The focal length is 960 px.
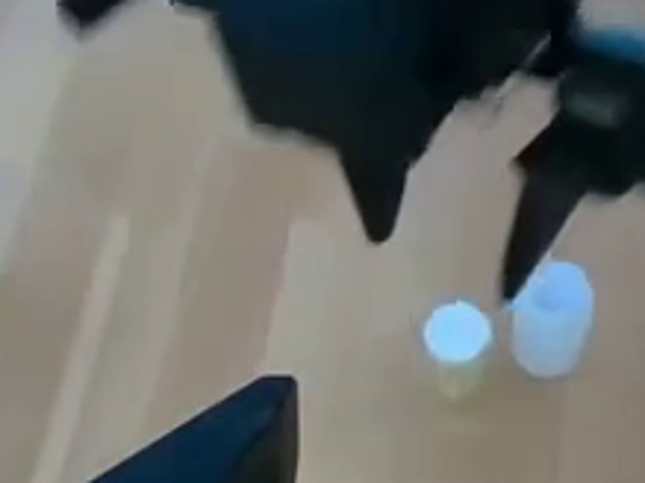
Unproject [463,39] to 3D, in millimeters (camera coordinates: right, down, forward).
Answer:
(30, -43, 201)

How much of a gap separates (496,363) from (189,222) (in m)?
0.173

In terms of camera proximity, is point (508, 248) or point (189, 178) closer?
point (508, 248)

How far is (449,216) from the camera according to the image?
479 millimetres

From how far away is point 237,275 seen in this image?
1.577ft

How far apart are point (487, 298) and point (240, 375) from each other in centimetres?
12.3

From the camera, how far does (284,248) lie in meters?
0.483

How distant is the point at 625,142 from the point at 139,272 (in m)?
0.313

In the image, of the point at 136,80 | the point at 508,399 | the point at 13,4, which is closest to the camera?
the point at 508,399

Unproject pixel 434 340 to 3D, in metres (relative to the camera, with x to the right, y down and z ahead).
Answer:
(0.046, 0.040, 0.385)

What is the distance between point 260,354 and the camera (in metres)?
0.459

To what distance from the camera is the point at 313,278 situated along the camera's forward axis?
47.4 centimetres

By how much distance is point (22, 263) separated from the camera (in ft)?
1.641

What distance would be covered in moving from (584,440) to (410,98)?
0.899 feet

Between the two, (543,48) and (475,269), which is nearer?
(543,48)

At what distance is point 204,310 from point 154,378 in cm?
4.0

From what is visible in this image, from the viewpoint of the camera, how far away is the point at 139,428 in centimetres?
45.1

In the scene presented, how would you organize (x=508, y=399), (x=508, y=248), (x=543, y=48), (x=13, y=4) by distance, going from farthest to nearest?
(x=13, y=4) > (x=508, y=399) > (x=508, y=248) > (x=543, y=48)

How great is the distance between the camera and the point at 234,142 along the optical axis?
1.695ft

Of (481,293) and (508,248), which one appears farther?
(481,293)

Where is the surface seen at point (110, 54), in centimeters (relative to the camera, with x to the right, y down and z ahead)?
(-11.8, -10.5, 55.5)

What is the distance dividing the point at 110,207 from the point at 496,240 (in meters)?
0.200

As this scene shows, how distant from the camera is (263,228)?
490mm
